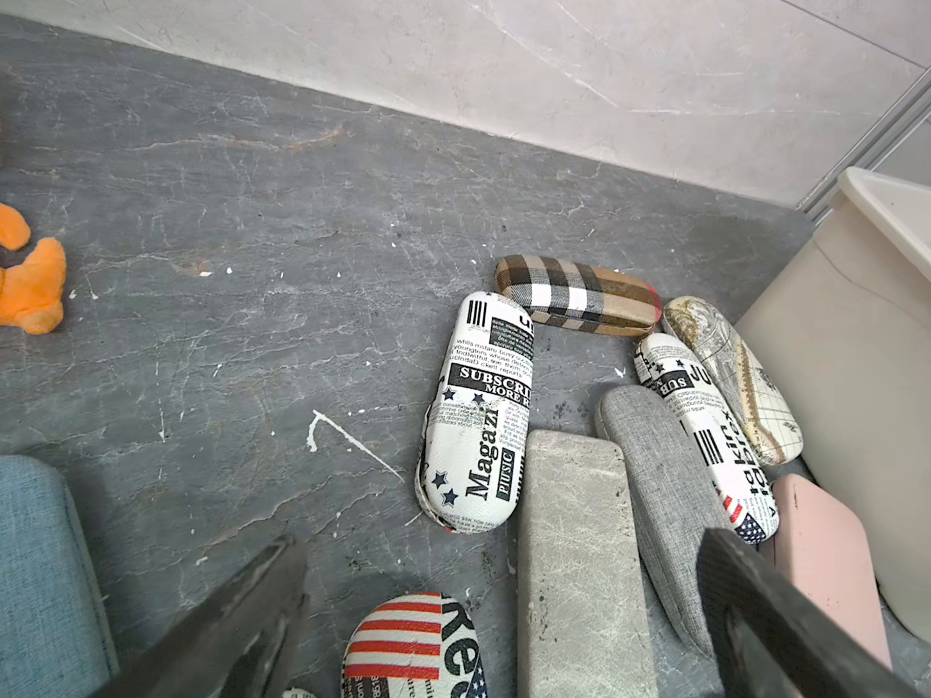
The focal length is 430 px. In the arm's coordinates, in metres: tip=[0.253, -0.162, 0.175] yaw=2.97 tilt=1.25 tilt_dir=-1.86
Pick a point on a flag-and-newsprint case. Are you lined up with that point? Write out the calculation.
Flag-and-newsprint case: pixel (404, 652)
Where the gripper would land if lowered straight down: (408, 657)
Gap right in the image ~ -0.001 m
Gap up in the image ~ 0.002 m
Image right, in the arm's axes = (cos(yaw), sin(yaw)) = (cos(2.97), sin(2.97)) = (-0.985, 0.171)
Image up, in the arm's axes = (-sin(yaw), cos(yaw)) = (-0.171, -0.985)
Move = gap right * image right + gap up * image up = -0.001 * (-0.985, 0.171) + 0.002 * (-0.171, -0.985) = (0.001, -0.002) m
New position = tip + move = (0.253, -0.162) + (0.001, -0.002) = (0.254, -0.164) m
Length of the move = sqrt(0.001**2 + (-0.002)**2) = 0.002 m
Lined up (within 0.02 m)? 0.002 < 0.02, so yes
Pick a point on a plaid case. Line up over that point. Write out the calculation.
Plaid case: pixel (578, 295)
Where the gripper would land if lowered straight down: (408, 657)
Gap right in the image ~ 0.104 m
Gap up in the image ~ 0.236 m
Image right, in the arm's axes = (cos(yaw), sin(yaw)) = (cos(2.97), sin(2.97)) = (-0.985, 0.171)
Image up, in the arm's axes = (-sin(yaw), cos(yaw)) = (-0.171, -0.985)
Move = gap right * image right + gap up * image up = 0.104 * (-0.985, 0.171) + 0.236 * (-0.171, -0.985) = (-0.143, -0.215) m
New position = tip + move = (0.253, -0.162) + (-0.143, -0.215) = (0.110, -0.377) m
Length of the move = sqrt((-0.143)**2 + (-0.215)**2) = 0.258 m
Lined up before moving (within 0.02 m)? 0.258 >= 0.02, so no
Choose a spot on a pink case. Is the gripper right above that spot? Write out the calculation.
Pink case: pixel (824, 553)
Where the gripper would land if lowered straight down: (408, 657)
Gap right in the image ~ 0.271 m
Gap up in the image ~ 0.065 m
Image right, in the arm's axes = (cos(yaw), sin(yaw)) = (cos(2.97), sin(2.97)) = (-0.985, 0.171)
Image up, in the arm's axes = (-sin(yaw), cos(yaw)) = (-0.171, -0.985)
Move = gap right * image right + gap up * image up = 0.271 * (-0.985, 0.171) + 0.065 * (-0.171, -0.985) = (-0.278, -0.018) m
New position = tip + move = (0.253, -0.162) + (-0.278, -0.018) = (-0.025, -0.180) m
Length of the move = sqrt((-0.278)**2 + (-0.018)**2) = 0.279 m
Lined up (within 0.02 m)? 0.279 >= 0.02, so no
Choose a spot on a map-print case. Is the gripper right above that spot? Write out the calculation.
Map-print case: pixel (731, 374)
Where the gripper would land if lowered straight down: (408, 657)
Gap right in the image ~ 0.244 m
Gap up in the image ~ 0.195 m
Image right, in the arm's axes = (cos(yaw), sin(yaw)) = (cos(2.97), sin(2.97)) = (-0.985, 0.171)
Image up, in the arm's axes = (-sin(yaw), cos(yaw)) = (-0.171, -0.985)
Move = gap right * image right + gap up * image up = 0.244 * (-0.985, 0.171) + 0.195 * (-0.171, -0.985) = (-0.274, -0.150) m
New position = tip + move = (0.253, -0.162) + (-0.274, -0.150) = (-0.021, -0.312) m
Length of the move = sqrt((-0.274)**2 + (-0.150)**2) = 0.312 m
Lined up (within 0.02 m)? 0.312 >= 0.02, so no
